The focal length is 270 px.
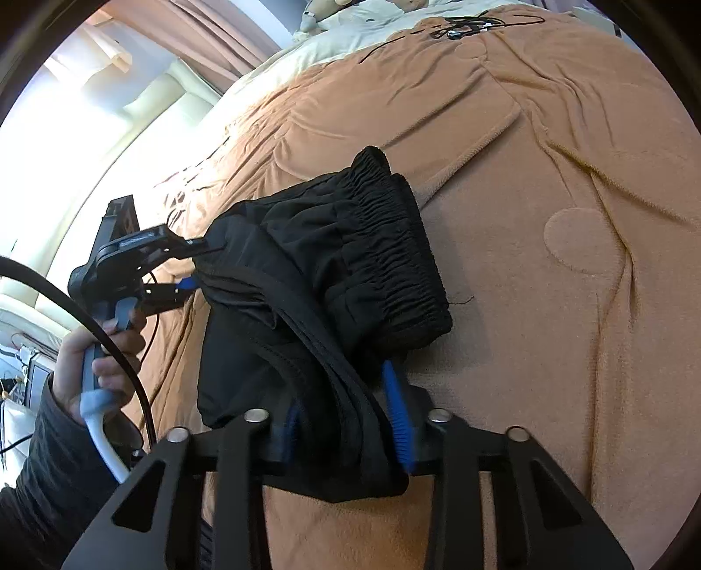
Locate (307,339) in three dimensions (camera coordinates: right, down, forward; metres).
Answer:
(-0.019, 0.016, 0.117)

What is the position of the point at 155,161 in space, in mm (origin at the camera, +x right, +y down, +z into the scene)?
(-864, -620, 902)

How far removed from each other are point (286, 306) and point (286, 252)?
0.039 metres

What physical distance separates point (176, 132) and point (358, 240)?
4.569ft

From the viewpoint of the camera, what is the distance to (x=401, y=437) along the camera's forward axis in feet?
0.257

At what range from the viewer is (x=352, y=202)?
15.9cm

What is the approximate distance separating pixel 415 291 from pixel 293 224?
84 millimetres

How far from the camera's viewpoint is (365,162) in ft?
0.541

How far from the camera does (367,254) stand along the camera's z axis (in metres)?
0.143

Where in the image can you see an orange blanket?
(547, 307)

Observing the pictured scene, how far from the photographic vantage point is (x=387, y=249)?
14.0 cm

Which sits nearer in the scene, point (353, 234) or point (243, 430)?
point (243, 430)

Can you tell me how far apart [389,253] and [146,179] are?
1.265 m

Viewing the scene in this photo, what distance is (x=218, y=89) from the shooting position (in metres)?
0.920

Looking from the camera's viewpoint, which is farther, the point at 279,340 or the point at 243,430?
the point at 279,340

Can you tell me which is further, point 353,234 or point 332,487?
point 353,234

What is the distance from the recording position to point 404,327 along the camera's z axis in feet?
0.413

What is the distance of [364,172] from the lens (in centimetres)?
16.4
